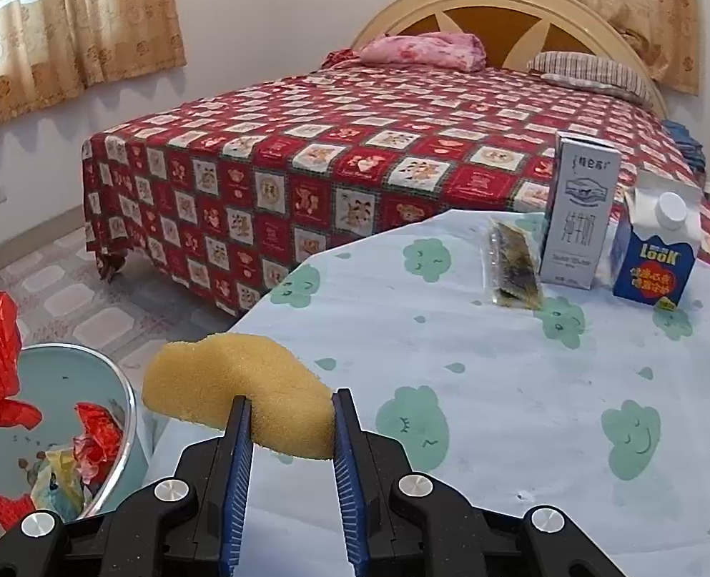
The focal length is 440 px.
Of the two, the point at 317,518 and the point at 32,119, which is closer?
the point at 317,518

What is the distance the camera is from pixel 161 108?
86.58 inches

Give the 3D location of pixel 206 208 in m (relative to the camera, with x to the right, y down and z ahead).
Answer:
(-0.333, -0.185, 0.954)

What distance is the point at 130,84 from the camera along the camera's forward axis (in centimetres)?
197.0

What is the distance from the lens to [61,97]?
1.598 m

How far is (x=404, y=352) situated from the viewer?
300mm

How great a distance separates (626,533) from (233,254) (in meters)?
0.933

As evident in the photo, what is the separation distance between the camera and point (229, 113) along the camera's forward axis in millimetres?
1156

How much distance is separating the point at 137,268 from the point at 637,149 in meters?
1.720

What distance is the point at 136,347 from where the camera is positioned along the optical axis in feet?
3.954

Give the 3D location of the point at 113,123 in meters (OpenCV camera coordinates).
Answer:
(-1.251, -0.897, 1.973)

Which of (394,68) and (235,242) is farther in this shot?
(394,68)

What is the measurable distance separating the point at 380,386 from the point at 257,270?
28.58 inches

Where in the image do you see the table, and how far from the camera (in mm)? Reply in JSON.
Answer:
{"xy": [614, 507], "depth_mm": 193}

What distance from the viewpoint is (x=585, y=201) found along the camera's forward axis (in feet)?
1.092

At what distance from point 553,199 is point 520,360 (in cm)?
14.3

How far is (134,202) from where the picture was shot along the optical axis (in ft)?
3.795

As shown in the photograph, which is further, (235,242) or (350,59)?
(350,59)

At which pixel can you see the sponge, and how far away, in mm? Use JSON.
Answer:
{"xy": [292, 404], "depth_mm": 111}
